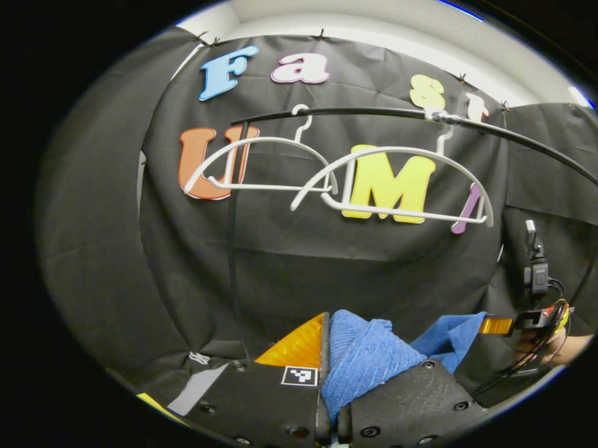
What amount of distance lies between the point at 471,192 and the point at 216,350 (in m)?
1.574

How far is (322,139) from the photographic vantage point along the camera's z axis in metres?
0.600

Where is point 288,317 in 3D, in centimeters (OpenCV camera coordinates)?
(-6.2, 44.9, 77.0)

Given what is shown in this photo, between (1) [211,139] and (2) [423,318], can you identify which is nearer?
(1) [211,139]

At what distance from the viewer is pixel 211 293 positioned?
2.475ft

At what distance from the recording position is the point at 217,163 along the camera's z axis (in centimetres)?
62.9

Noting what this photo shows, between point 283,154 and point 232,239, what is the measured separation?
34.5 centimetres

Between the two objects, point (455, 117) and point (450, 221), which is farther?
point (450, 221)

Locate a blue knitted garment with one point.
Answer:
(365,361)

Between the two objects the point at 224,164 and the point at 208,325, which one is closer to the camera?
the point at 224,164

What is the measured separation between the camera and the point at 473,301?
28.10 inches

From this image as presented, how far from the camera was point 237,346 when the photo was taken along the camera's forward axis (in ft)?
2.815

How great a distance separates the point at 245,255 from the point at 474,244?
994 mm

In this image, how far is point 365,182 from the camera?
2.052 feet

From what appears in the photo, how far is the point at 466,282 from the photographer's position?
702 millimetres

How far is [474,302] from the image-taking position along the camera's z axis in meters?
0.712

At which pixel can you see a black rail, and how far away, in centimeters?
[373,111], 24.2 centimeters

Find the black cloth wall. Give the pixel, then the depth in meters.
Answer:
(310,261), 0.695 meters

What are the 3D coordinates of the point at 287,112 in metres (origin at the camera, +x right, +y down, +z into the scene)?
(-0.031, -0.235, 0.320)

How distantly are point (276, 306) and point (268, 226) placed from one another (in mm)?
380
